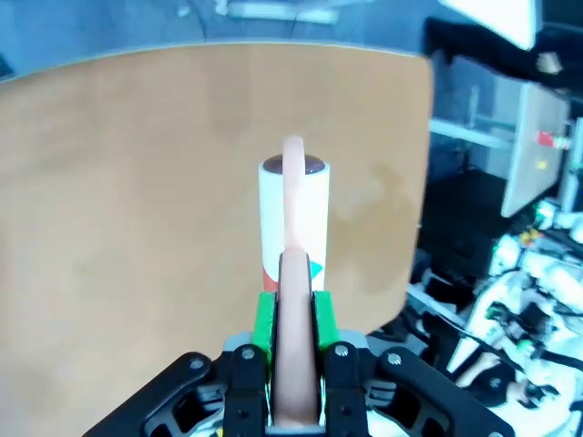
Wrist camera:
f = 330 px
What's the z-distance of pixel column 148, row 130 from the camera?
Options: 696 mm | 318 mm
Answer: 318 mm
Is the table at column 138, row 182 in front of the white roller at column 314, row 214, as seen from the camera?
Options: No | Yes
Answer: No
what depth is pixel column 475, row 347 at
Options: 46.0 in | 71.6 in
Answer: 71.6 in
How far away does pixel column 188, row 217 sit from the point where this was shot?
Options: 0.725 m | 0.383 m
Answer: 0.383 m
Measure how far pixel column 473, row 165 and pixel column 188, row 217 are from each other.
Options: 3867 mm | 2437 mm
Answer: 2437 mm
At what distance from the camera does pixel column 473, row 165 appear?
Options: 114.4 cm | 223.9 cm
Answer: 223.9 cm
